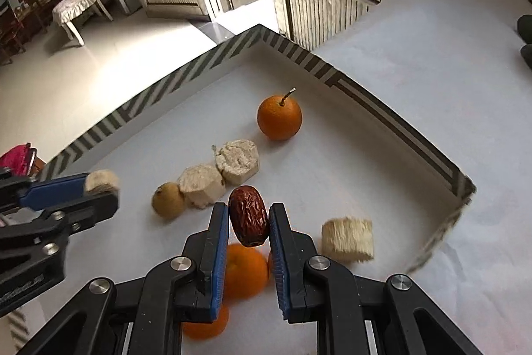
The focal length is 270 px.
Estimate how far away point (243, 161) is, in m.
0.177
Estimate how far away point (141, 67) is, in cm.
166.1
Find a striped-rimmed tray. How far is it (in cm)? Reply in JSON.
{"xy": [355, 160], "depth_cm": 17.5}
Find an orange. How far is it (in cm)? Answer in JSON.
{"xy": [246, 268], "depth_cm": 12.9}
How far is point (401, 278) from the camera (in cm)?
6.4
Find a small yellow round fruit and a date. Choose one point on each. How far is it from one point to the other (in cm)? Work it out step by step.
Small yellow round fruit: pixel (167, 201), depth ≈ 16.9 cm
Date: pixel (246, 207), depth ≈ 11.6 cm
Gap in the image plane ≈ 5.3 cm
Depth gap = 16.9 - 11.6 = 5.3 cm
Total distance = √(gap in the image plane² + depth gap²) = √(5.3² + 5.3²) = 7.5 cm
